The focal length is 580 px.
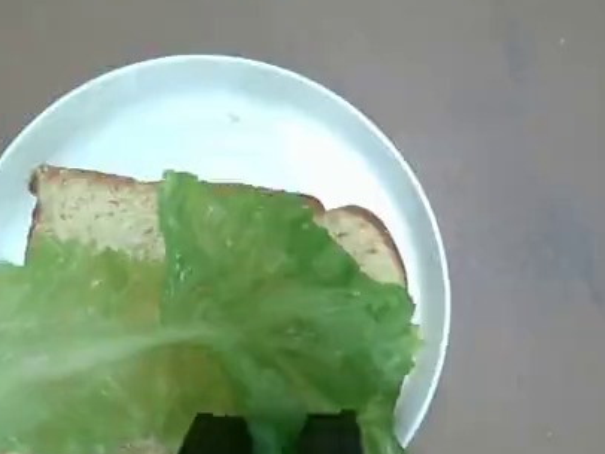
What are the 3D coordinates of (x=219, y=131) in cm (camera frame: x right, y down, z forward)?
(-3.3, -3.8, 23.3)

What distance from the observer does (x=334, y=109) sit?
0.217 metres

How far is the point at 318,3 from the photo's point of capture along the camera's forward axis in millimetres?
241

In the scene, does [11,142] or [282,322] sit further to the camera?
[11,142]

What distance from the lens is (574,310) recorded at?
226mm

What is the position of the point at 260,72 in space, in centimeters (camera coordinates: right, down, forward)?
(-1.6, -5.8, 21.9)

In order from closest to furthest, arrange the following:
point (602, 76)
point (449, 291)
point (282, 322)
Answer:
point (282, 322) < point (449, 291) < point (602, 76)

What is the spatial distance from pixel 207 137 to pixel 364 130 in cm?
6.3

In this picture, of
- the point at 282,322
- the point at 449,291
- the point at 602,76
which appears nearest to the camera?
the point at 282,322

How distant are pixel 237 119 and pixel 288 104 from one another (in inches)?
0.86

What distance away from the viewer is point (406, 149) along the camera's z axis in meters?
0.235

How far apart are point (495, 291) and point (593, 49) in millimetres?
106

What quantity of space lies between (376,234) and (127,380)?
103 mm

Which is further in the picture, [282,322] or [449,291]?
[449,291]

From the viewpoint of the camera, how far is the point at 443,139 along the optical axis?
234mm

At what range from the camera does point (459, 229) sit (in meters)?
0.231

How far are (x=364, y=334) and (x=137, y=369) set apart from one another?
5.9 centimetres

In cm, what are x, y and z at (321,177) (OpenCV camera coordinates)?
(0.7, -1.9, 22.7)

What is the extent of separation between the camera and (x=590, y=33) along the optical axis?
0.235m

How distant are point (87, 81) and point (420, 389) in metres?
0.182

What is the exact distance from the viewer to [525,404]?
0.224 metres

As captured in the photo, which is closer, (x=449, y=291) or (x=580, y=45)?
(x=449, y=291)

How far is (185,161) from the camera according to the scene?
0.232m
